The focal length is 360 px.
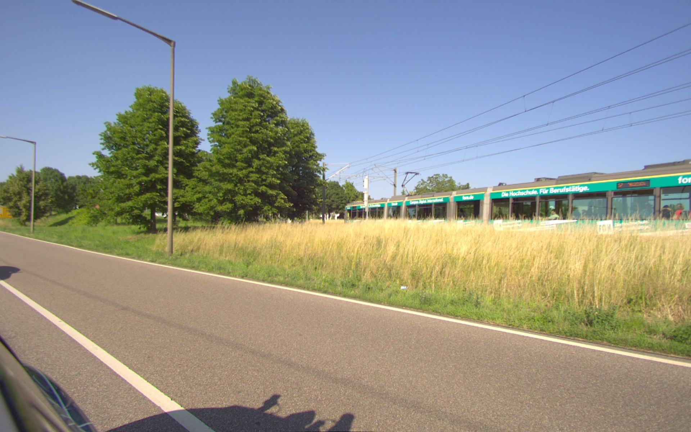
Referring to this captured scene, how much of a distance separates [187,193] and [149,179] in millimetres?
2636

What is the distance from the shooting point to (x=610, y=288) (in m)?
5.65

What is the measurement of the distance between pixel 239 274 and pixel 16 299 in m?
4.48

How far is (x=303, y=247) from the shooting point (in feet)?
35.3

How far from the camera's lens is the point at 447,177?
7934 cm

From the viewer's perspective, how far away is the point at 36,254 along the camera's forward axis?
16.8m

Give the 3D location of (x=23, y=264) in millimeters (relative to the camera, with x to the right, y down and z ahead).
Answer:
(-11430, 1743, 12952)

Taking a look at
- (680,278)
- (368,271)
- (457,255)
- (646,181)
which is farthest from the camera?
(646,181)

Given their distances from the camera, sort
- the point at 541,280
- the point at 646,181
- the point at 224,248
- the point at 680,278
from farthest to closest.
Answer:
the point at 646,181 > the point at 224,248 > the point at 541,280 > the point at 680,278

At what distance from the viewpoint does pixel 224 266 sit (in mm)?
10912

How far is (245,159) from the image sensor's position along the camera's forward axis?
23.2 meters

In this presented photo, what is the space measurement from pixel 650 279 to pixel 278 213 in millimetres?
22651

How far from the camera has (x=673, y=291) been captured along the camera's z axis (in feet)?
17.1

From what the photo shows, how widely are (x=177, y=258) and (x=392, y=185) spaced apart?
101 feet

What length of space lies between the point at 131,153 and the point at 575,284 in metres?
26.6

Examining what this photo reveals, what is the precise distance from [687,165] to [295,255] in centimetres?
1488

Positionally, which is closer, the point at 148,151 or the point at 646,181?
the point at 646,181

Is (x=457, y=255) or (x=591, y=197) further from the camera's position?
(x=591, y=197)

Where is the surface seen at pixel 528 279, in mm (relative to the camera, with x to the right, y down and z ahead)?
(3550, 1180, 6748)

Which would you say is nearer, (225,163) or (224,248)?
(224,248)

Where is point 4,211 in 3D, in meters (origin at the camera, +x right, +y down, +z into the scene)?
(-58.13, -0.53, 62.27)

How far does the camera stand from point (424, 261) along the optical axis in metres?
9.51

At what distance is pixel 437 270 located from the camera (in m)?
8.19
